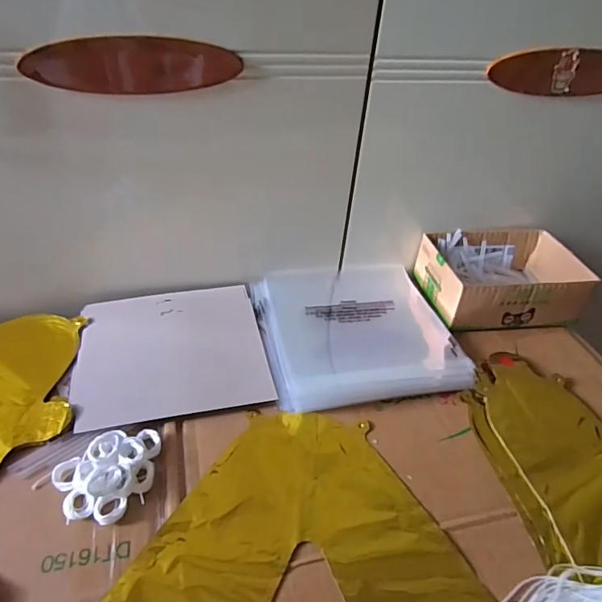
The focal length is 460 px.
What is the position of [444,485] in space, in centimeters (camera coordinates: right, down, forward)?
(13.0, 16.8, 42.2)

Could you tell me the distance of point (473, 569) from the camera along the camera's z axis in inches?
14.52

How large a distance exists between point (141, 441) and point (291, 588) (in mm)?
180

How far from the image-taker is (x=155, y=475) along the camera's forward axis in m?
0.41

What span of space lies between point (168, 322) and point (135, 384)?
0.09 m

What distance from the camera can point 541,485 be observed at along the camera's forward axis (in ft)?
1.39

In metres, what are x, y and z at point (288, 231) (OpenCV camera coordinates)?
(-0.018, -0.096, 0.631)

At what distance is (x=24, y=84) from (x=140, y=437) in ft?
1.19

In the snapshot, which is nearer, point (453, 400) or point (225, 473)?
point (225, 473)

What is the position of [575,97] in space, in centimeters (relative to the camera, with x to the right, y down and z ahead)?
(34.9, -25.9, 59.0)

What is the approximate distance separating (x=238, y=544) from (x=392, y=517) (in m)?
0.13

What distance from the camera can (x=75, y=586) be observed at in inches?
13.34

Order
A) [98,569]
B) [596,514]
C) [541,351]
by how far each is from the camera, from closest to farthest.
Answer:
[98,569]
[596,514]
[541,351]

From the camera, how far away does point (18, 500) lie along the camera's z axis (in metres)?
0.38

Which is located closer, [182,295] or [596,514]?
[596,514]

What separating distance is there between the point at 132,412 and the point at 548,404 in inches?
16.99

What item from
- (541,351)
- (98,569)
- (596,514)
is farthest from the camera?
(541,351)

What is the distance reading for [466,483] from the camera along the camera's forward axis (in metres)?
0.43

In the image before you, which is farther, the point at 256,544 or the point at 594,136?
the point at 594,136

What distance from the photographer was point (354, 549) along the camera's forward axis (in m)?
0.37

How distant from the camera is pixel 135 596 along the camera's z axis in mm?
331

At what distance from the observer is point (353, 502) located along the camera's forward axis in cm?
39.9

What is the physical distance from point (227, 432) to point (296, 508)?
0.10 meters
